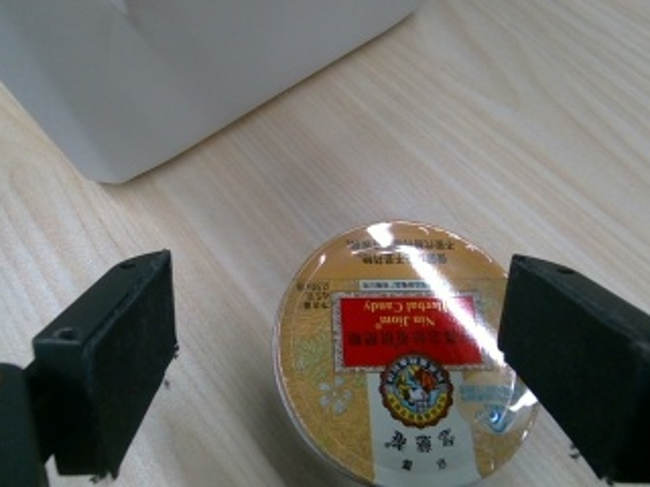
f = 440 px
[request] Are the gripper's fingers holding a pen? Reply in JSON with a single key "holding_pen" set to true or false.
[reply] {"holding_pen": false}
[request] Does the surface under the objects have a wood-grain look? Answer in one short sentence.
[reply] Yes, it has a light wood-grain look.
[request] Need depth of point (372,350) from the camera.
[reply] 11.3 cm.
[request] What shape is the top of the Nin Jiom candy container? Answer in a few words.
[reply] Round, like a circle
